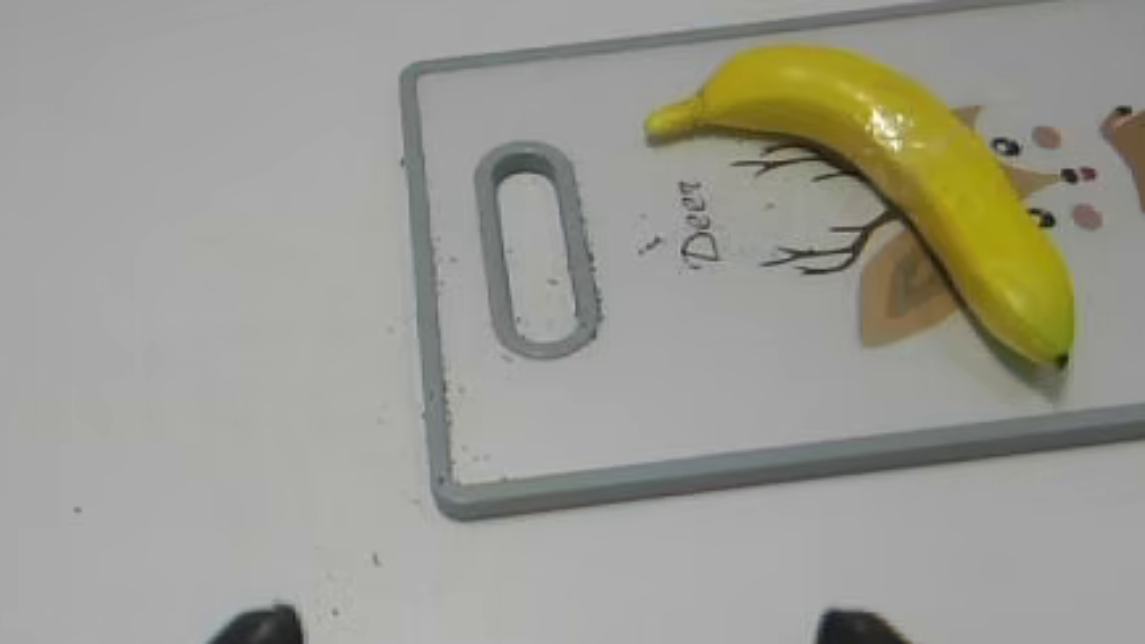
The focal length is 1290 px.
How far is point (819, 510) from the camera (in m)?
0.431
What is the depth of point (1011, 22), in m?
0.552
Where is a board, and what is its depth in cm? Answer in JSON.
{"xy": [703, 310], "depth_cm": 47.7}
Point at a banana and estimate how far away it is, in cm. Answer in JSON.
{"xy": [832, 98], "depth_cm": 49.4}
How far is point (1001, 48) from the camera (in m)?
0.544
